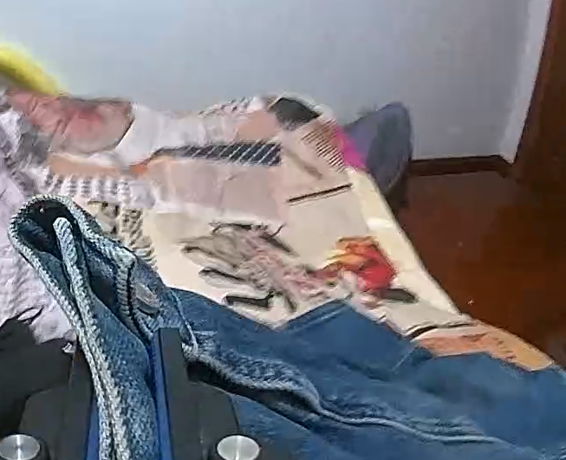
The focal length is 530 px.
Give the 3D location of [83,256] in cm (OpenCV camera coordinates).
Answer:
(-4.5, 0.6, 11.6)

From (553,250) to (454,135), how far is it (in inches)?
25.49

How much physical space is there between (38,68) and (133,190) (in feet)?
2.881

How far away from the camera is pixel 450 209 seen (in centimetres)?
201.2

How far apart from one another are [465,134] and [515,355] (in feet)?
6.245

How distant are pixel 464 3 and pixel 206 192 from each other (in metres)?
1.627

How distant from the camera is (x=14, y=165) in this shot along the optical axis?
0.612 m

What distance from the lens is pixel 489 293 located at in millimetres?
1596

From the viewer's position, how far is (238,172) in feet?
2.559

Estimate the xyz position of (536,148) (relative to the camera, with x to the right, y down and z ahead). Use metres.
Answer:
(1.173, -0.342, 2.200)

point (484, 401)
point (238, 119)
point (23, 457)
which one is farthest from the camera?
point (238, 119)

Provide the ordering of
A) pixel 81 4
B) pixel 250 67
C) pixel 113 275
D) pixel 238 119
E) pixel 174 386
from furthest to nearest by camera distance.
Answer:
1. pixel 250 67
2. pixel 81 4
3. pixel 238 119
4. pixel 113 275
5. pixel 174 386

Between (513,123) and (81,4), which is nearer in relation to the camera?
(81,4)

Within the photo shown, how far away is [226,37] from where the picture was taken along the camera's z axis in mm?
1535

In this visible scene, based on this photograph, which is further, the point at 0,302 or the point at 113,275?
the point at 0,302

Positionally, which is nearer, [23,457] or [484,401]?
[23,457]

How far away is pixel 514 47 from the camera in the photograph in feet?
6.927

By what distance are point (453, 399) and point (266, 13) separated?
1.403 meters

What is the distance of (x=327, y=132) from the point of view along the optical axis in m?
0.917

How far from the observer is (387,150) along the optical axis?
1640 mm

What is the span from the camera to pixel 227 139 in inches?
31.51

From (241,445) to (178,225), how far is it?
0.611 meters

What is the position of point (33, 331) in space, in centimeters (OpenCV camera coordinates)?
(-23.1, 9.9, 45.7)
